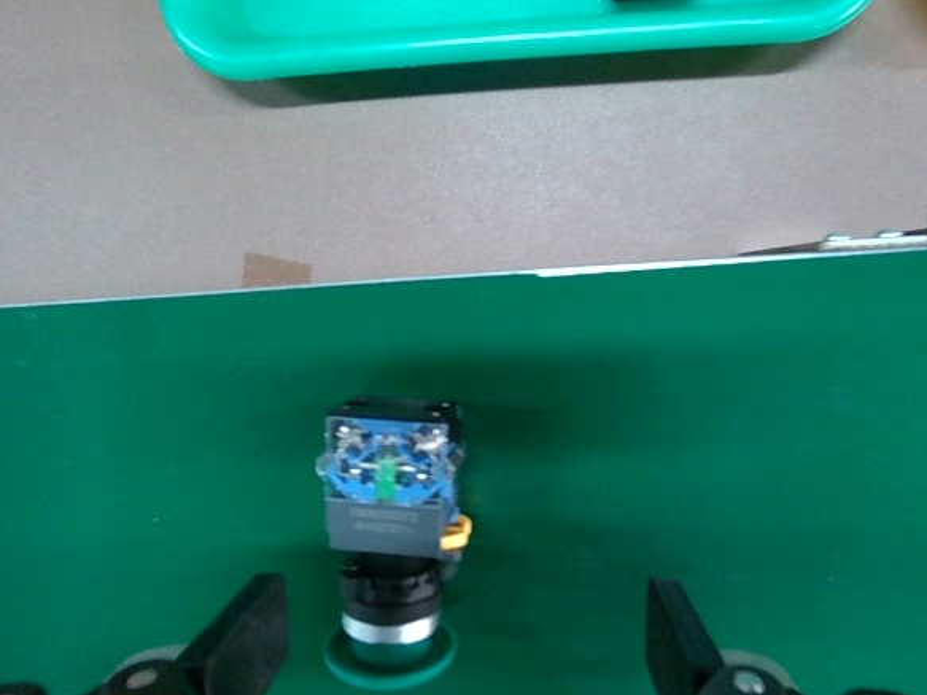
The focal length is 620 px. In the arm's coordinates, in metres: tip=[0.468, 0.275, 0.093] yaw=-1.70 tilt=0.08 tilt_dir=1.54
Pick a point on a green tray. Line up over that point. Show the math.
Green tray: at (242, 32)
Where the gripper would land: (485, 547)
Error right in the image: about -0.098 m
Error up in the image: about 0.180 m
Image right, in the arm's axes = (cos(yaw), sin(yaw)) = (cos(-1.70), sin(-1.70)) = (-0.129, -0.992)
Image up, in the arm's axes = (-sin(yaw), cos(yaw)) = (0.992, -0.129)
Move = error right * image right + error up * image up = -0.098 * (-0.129, -0.992) + 0.180 * (0.992, -0.129) = (0.191, 0.074) m
New position = tip + move = (0.468, 0.275) + (0.191, 0.074) = (0.659, 0.349) m
Distance to move = sqrt(0.191^2 + 0.074^2) = 0.205 m
Lined up before moving (within 0.02 m)? 0.205 >= 0.02, so no
